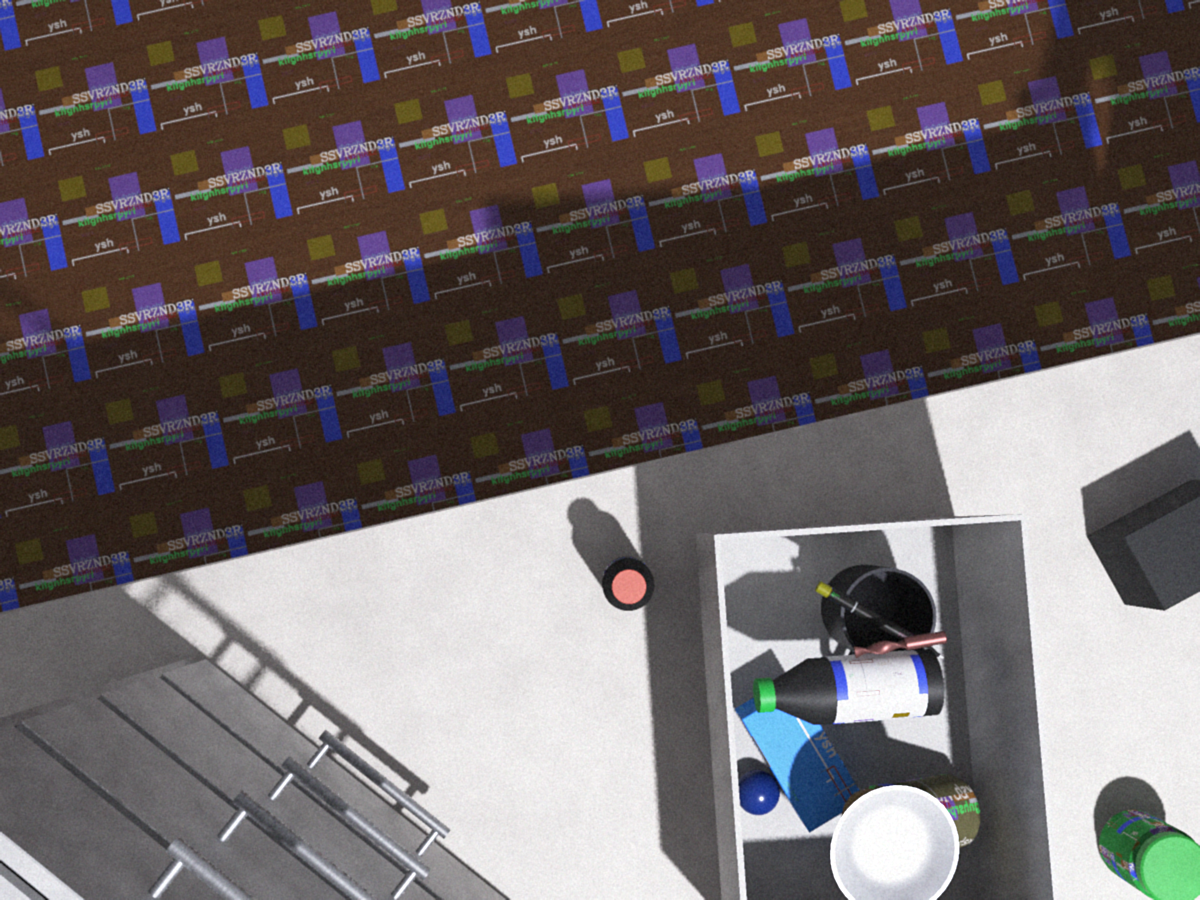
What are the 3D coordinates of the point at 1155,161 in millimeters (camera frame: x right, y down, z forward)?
(874, -454, 2051)

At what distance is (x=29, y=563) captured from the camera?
2.018 m

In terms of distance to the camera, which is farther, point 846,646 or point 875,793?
point 846,646

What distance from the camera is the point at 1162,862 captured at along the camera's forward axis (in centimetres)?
118.4

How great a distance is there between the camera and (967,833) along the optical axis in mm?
1209

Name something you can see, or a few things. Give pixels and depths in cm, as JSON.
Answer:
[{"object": "bottle", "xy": [856, 688], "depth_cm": 111.9}, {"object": "jar", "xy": [1151, 856], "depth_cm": 118.4}]

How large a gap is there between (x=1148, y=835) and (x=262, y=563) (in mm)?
883

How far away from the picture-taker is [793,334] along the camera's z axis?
2.036 metres

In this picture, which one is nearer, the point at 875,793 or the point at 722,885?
the point at 875,793

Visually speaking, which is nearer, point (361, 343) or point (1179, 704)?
point (1179, 704)

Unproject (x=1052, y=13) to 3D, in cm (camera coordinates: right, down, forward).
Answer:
(71.7, -69.2, 206.5)

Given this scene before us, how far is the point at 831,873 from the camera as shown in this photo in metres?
1.279

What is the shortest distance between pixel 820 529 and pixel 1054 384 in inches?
14.95

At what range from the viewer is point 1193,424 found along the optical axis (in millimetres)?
1307

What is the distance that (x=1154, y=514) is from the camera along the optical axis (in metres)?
1.231

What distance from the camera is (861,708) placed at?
1122 millimetres

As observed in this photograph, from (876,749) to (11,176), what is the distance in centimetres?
159.9

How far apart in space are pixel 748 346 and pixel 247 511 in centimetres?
82.0
